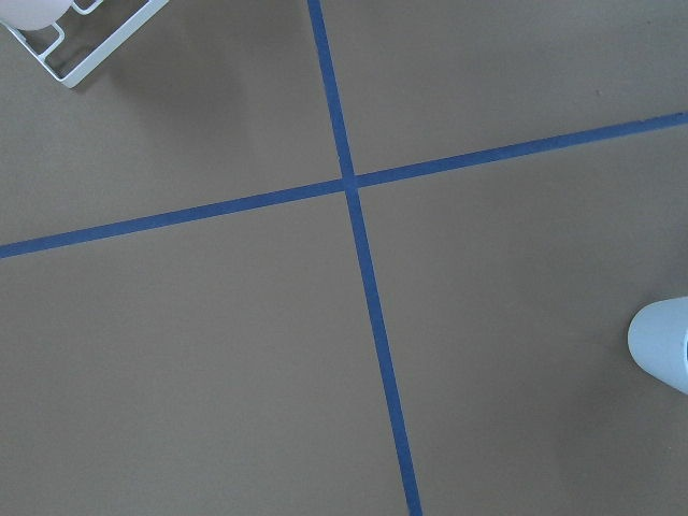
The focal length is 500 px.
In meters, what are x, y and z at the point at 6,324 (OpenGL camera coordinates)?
(-0.263, -0.049, -0.388)

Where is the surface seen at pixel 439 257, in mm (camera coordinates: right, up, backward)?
(73, 3, -386)

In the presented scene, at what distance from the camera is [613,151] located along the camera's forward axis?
389 millimetres

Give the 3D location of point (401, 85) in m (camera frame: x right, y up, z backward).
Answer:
(0.045, 0.138, -0.395)

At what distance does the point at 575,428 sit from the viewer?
0.377 meters

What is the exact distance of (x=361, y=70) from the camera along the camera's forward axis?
1.298 feet

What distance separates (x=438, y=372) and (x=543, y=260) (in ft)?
0.388

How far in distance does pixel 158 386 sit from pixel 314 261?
15.3 cm

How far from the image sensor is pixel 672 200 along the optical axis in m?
0.385

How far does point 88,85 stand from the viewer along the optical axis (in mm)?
398

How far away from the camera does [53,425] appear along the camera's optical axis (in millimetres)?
383

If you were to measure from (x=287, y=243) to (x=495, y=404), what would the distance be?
0.658 feet

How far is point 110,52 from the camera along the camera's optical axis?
1.305 feet

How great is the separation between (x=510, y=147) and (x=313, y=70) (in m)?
0.166

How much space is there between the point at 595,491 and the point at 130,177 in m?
0.430

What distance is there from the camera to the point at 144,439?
1.253ft

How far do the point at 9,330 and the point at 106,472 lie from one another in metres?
0.134

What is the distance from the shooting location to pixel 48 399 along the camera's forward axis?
0.385 meters
